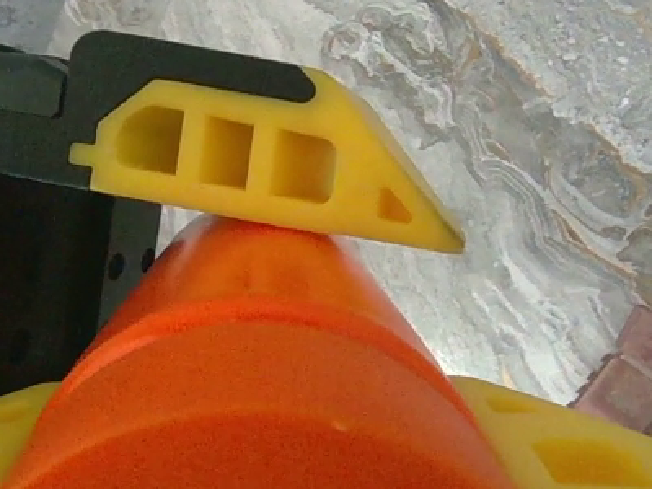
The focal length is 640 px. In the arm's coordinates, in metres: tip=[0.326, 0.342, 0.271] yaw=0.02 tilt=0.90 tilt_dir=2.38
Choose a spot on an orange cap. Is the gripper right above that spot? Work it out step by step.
Orange cap: pixel (256, 409)
Where the gripper would land: (631, 302)
Gap right in the image ≈ 0.028 m, after correcting for the viewing angle (in raw pixels, the point is left of the landing spot)
Gap up in the image ≈ 0.009 m, after correcting for the viewing angle (in raw pixels, the point is below the landing spot)
Image right, in the arm's axes = (cos(yaw), sin(yaw)) = (cos(0.02), sin(0.02)) = (1.000, 0.020)
Image up, in the arm's axes = (-sin(yaw), cos(yaw)) = (-0.020, 1.000)
Move = gap right × image right + gap up × image up = 0.028 × (1.000, 0.020) + 0.009 × (-0.020, 1.000) = (0.028, 0.010) m
New position = tip + move = (0.326, 0.342) + (0.028, 0.010) = (0.354, 0.352) m
Distance to move = √(0.028² + 0.010²) = 0.030 m
Lined up (within 0.02 m)? 0.030 ≥ 0.02, so no
